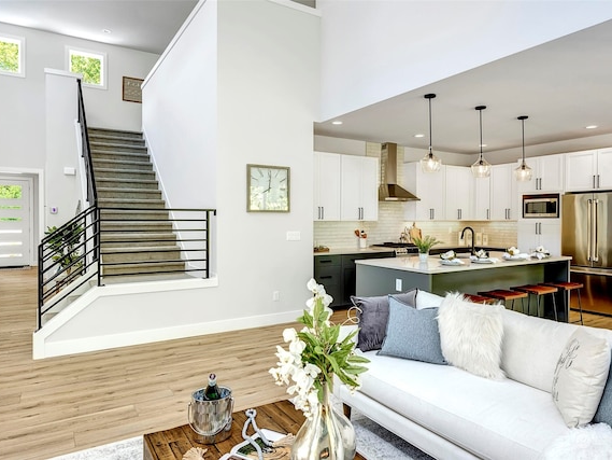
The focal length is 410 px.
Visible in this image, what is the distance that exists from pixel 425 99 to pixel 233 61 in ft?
7.61

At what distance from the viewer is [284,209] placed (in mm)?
5336

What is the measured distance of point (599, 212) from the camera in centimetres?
593

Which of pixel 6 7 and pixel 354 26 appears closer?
pixel 354 26

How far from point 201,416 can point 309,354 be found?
27.4 inches

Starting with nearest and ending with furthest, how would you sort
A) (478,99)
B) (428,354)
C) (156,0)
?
(428,354), (478,99), (156,0)

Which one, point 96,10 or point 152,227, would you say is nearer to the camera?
point 152,227

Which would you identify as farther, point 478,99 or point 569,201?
point 569,201

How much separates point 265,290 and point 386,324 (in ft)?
8.57

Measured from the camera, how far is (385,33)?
15.0ft

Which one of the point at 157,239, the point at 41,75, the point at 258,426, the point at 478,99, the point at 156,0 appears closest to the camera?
the point at 258,426

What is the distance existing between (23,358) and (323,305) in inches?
155

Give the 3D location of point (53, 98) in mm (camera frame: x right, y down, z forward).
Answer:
(-4369, -2269, 7146)

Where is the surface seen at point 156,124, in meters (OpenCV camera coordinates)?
(-2.68, -1.89, 7.38)

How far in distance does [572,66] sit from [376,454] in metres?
3.66

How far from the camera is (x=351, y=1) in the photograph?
199 inches

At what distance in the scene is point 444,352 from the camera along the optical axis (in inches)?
98.8

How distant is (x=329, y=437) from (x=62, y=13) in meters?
9.21

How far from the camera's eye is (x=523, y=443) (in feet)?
5.49

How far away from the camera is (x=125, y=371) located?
12.1ft

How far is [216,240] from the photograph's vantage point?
4.88 metres

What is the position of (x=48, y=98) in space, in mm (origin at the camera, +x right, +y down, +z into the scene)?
(-4426, -2260, 7120)

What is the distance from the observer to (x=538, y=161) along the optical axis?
676cm
